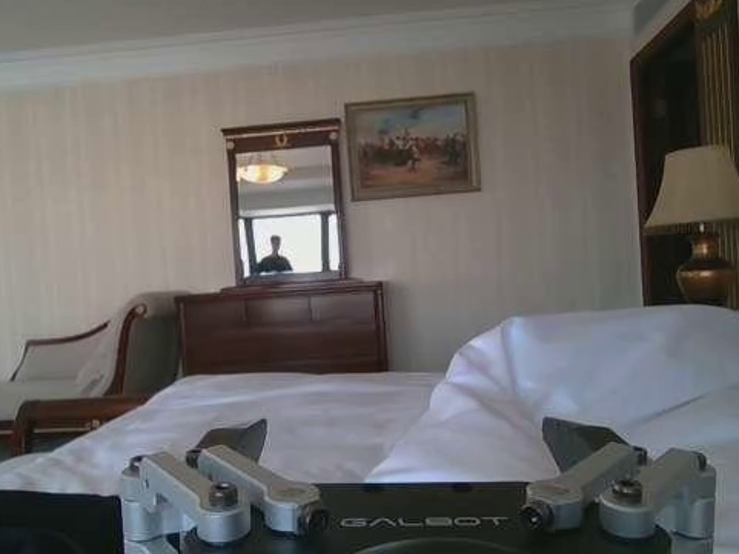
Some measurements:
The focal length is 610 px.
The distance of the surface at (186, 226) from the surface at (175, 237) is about 0.3ft.
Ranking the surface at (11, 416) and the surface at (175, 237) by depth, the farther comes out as the surface at (175, 237).
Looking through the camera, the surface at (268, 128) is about 12.3ft away.
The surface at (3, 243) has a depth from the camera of 12.9ft.
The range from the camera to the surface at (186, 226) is 12.6ft.
